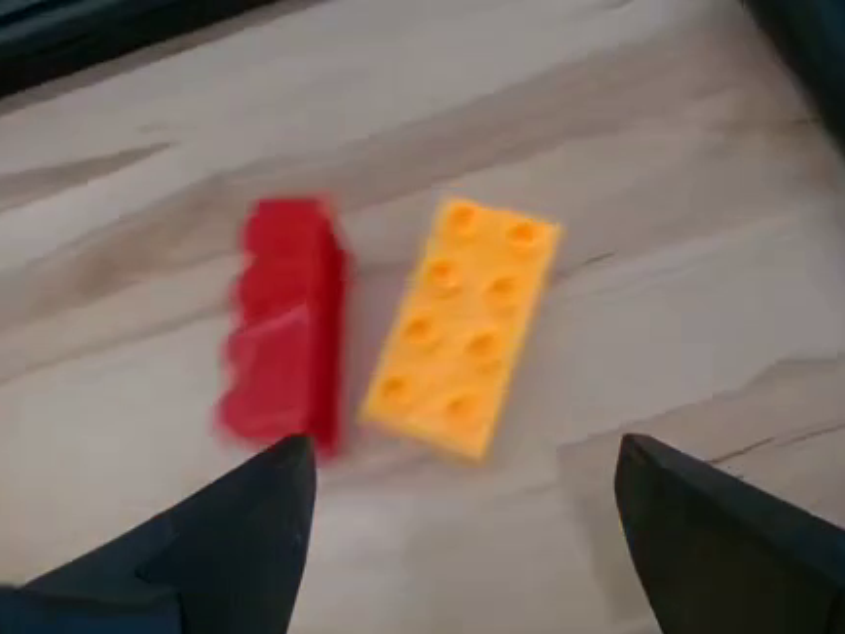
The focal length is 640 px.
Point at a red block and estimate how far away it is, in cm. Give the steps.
Location: (280, 400)
Opposite edges: (238, 323), (342, 327)
Size in pixels = √((342 - 238)² + (327 - 323)²) = 104 px
Real size ≈ 2.9 cm
Depth = focal length × real size / size in pixels = 640 × 2.9 / 104 = 17.8 cm
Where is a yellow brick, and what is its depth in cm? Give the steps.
Location: (436, 396)
Opposite edges: (403, 303), (521, 344)
Size in pixels = √((521 - 403)² + (344 - 303)²) = 125 px
Real size ≈ 3.3 cm
Depth = focal length × real size / size in pixels = 640 × 3.3 / 125 = 16.9 cm
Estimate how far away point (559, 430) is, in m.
0.175
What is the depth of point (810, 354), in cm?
17.2
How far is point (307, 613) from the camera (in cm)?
17.0
